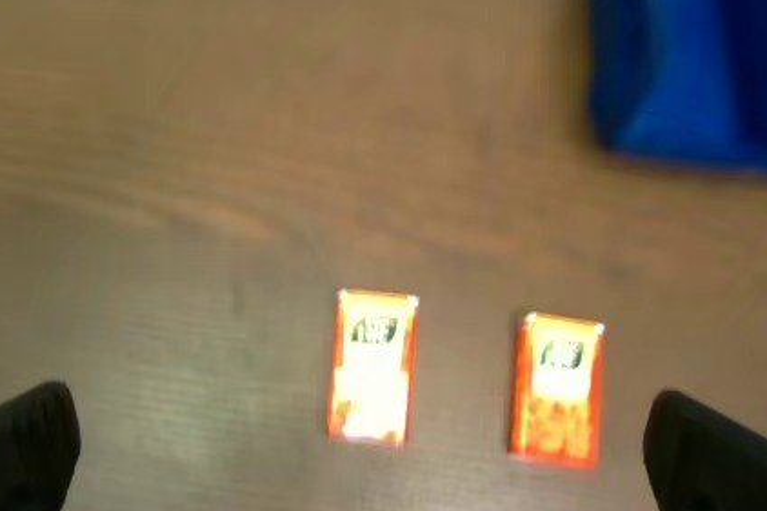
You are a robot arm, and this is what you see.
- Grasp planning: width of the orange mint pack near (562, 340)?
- About 3.8 centimetres.
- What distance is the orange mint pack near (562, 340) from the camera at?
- About 26.9 centimetres.
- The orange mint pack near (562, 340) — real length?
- About 6.4 centimetres.
